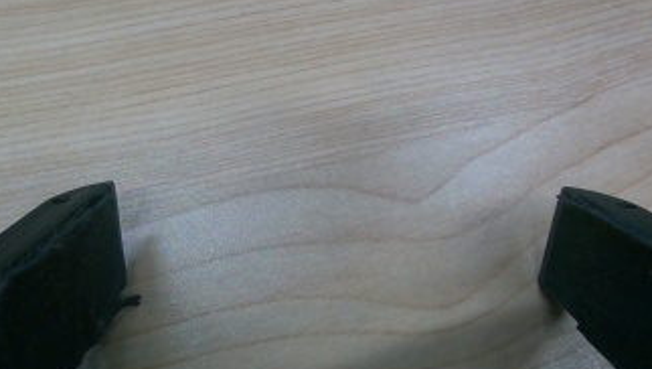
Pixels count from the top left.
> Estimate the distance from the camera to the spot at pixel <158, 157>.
The spot at pixel <158, 157> sits about 10.9 cm away.
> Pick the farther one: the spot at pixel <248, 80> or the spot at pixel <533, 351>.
I think the spot at pixel <248, 80>.
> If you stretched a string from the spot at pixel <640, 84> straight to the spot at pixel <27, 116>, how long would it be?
I'd say 16.5 cm.
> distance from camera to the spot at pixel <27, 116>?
About 11.1 cm from the camera.
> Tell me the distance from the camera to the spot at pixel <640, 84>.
I'd say 12.4 cm.
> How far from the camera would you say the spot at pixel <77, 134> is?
Around 11.0 cm.
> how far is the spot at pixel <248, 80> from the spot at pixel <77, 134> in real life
Around 4.7 cm.
